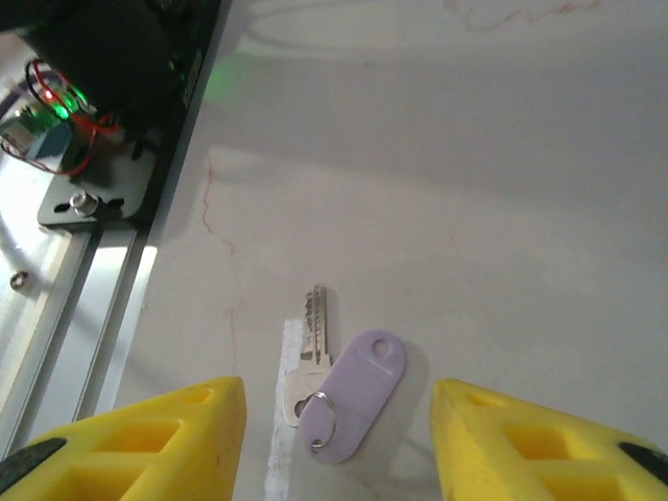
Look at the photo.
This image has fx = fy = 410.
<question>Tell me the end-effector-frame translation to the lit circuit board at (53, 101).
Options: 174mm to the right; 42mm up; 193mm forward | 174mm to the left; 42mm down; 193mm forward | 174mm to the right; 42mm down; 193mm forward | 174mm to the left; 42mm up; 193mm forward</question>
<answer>174mm to the left; 42mm up; 193mm forward</answer>
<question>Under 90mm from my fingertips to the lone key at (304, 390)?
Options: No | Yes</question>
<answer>Yes</answer>
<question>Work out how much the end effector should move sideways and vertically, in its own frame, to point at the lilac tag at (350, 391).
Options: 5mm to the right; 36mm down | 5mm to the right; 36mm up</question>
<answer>5mm to the right; 36mm down</answer>
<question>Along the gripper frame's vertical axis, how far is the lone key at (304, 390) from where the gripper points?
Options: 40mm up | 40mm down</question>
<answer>40mm down</answer>
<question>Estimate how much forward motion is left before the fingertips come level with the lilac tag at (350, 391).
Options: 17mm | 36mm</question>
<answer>36mm</answer>
